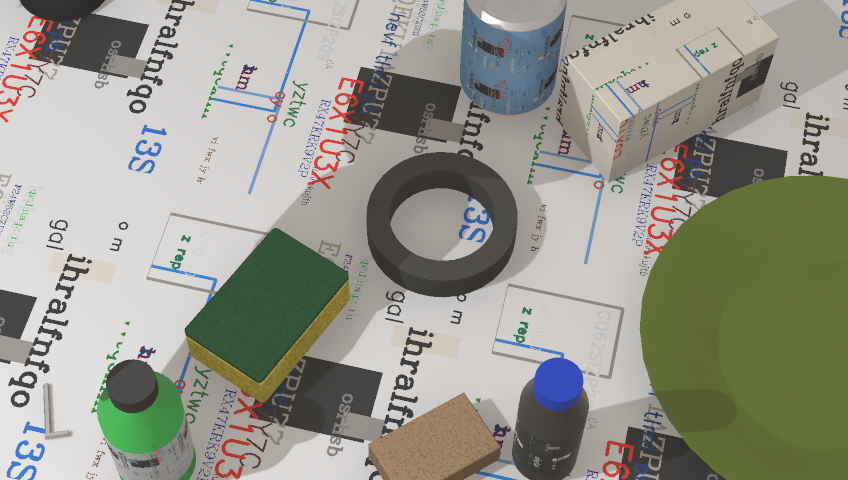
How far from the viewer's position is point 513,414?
42.96 inches

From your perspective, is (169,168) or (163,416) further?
(169,168)

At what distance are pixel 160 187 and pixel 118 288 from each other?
88mm

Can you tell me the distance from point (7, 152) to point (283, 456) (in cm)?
32.6

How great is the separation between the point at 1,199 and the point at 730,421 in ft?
1.794

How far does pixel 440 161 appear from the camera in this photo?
3.832 feet

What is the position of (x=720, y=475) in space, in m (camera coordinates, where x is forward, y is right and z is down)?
(1.071, 0.198, 0.158)

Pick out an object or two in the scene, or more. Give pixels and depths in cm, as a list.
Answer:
- box (663,80): 114.0 cm
- bottle (550,421): 99.2 cm

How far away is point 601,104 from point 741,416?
23.9cm

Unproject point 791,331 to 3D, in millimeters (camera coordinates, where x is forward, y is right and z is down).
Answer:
(1123, 258, 64)

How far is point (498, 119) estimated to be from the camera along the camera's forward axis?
3.994 feet

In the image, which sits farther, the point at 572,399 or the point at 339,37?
the point at 339,37

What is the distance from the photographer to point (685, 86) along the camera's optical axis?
3.733 feet

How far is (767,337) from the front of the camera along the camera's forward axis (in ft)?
3.675

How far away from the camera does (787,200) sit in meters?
1.162

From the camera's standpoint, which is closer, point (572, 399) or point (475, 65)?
point (572, 399)

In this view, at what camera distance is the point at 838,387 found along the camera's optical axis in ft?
3.612

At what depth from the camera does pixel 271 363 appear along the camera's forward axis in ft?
3.499
